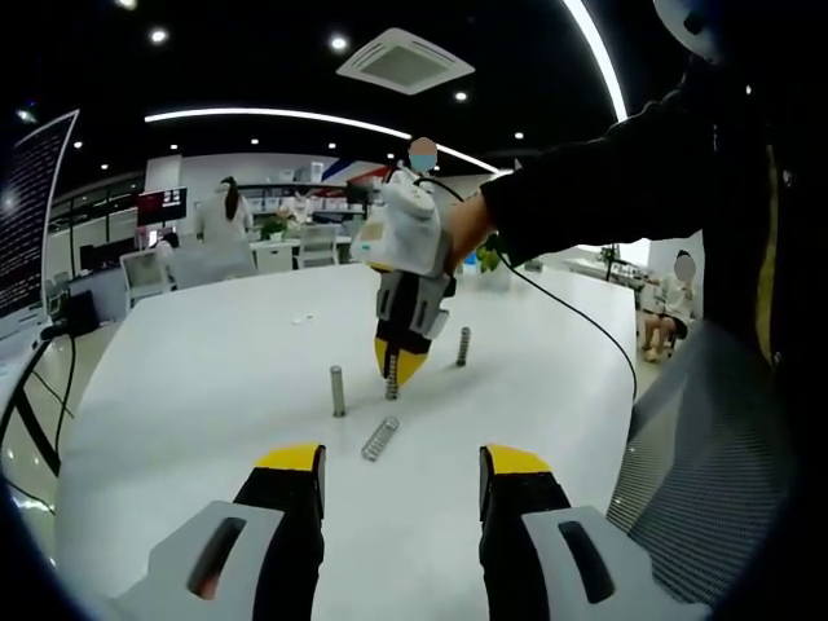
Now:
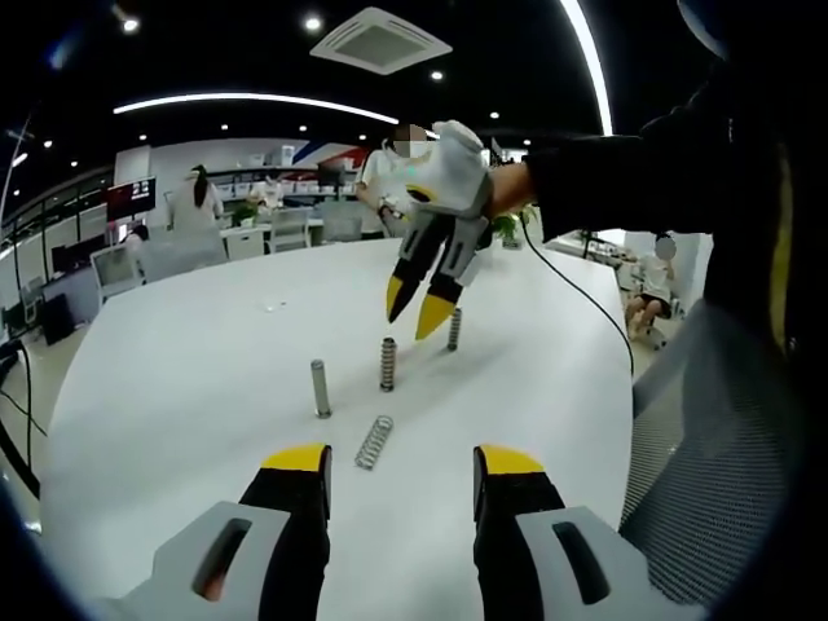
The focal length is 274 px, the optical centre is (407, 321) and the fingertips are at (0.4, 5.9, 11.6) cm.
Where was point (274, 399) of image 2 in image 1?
[296, 399]
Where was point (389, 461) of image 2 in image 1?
[394, 461]
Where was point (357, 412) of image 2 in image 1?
[368, 414]
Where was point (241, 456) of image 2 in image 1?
[261, 445]
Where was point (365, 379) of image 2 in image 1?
[377, 386]
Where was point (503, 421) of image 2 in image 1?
[507, 429]
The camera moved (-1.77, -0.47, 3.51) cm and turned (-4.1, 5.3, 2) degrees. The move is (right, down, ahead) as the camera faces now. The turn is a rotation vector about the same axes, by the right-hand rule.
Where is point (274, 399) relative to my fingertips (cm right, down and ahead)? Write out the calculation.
Same point in image 1: (296, 399)
Lens distortion: significant, but it mostly cancels in the depth
With the camera's turn undone = (296, 399) rotated by (4.1, -5.3, -2) degrees = (270, 385)
Disparity in y = 385 - 399 = -14 px
Pixels from centre = 385 - 321 = 64 px
Depth = (focal length * move down - pixels from centre * move ahead) / disparity = (274 * (-0.47) - 64 * 3.51) / (-14) = (-128.78 - 224.64) / (-14) = -353.42 / (-14) = 25.2 cm
Right of the camera ≈ -13.6 cm
Down from the camera ≈ 8.0 cm
Offset = (right, down, depth) - fingertips = (-13.6, 8.0, 25.2) - (0.4, 5.9, 11.6) = (-14.0, 2.1, 13.6) cm
Between the fingers? no
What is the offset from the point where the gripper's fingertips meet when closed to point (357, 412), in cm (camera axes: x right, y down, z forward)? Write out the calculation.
Same point in image 1: (368, 414)
Lens distortion: small
With the camera's turn undone = (368, 414) rotated by (4.1, -5.3, -2) degrees = (346, 396)
Disparity in y = 396 - 412 = -16 px
Pixels from centre = 396 - 321 = 75 px
Depth = (focal length * move down - pixels from centre * move ahead) / disparity = (274 * (-0.47) - 75 * 3.51) / (-16) = (-128.78 - 263.25) / (-16) = -392.03 / (-16) = 24.5 cm
Right of the camera ≈ -4.7 cm
Down from the camera ≈ 8.5 cm
Offset = (right, down, depth) - fingertips = (-4.7, 8.5, 24.5) - (0.4, 5.9, 11.6) = (-5.1, 2.6, 12.9) cm
Between the fingers? no
